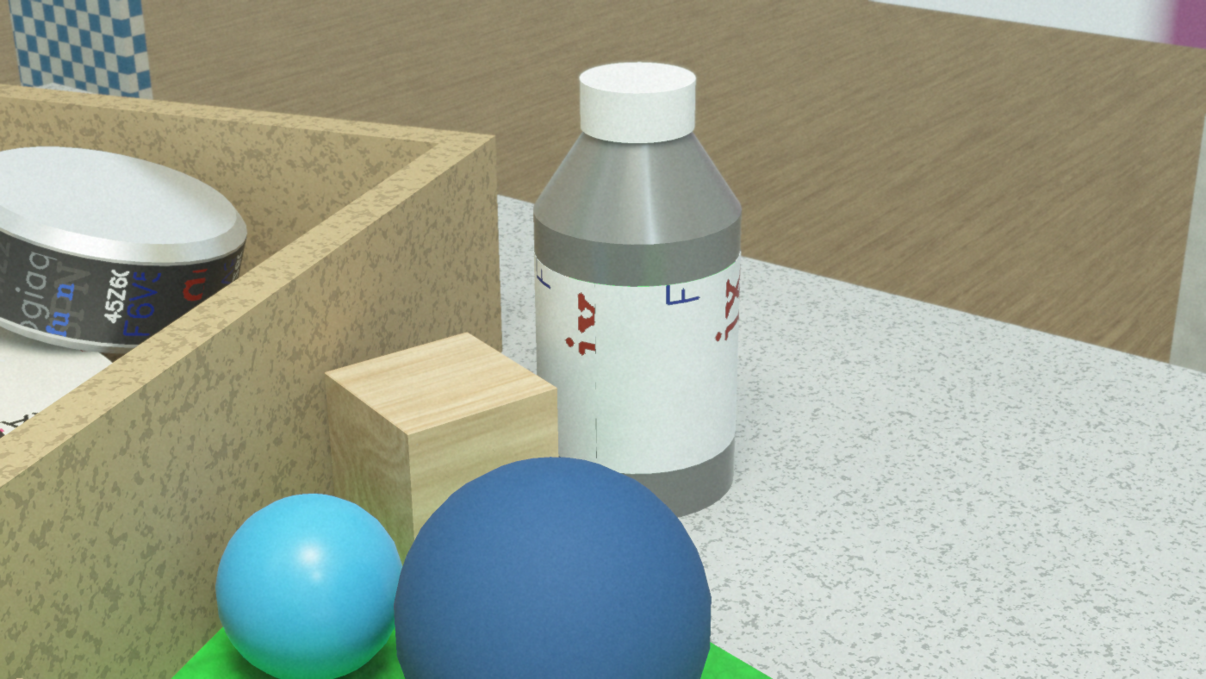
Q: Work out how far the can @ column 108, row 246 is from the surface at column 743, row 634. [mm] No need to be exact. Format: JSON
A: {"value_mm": 209}
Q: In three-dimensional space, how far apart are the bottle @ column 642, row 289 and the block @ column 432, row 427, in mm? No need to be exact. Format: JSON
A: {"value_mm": 65}
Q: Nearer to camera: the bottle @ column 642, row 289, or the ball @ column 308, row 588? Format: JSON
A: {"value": "ball"}
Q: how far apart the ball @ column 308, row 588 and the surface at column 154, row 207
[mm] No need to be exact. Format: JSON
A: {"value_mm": 182}
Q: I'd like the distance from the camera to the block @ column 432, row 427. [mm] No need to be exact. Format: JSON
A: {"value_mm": 408}
